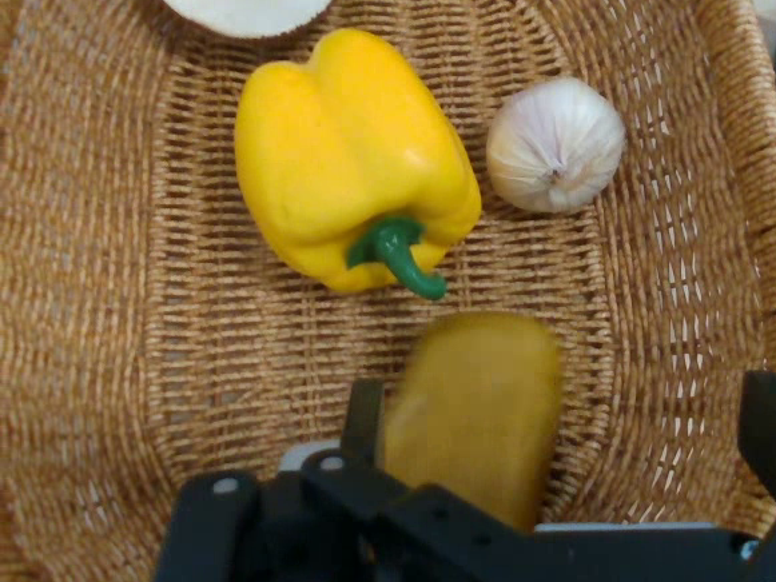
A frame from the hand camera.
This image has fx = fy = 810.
**If someone looks at a mirrored copy of this photo, which side, right or left, should they search for the garlic bulb?
A: left
B: right**
A: left

**Cropping away the upper part of the picture bit by bit, which of the potato or the garlic bulb is the last to remain?
A: the garlic bulb
B: the potato**
B: the potato

**The gripper is over the garlic bulb and must go to the yellow bell pepper near 347,162. Which way across the image should it move, right or left?
A: left
B: right**
A: left

**To push the yellow bell pepper near 347,162 away from the potato, which side of the yellow bell pepper near 347,162 does my hand go on, left or right, from the camera's view?
A: right
B: left**
A: right

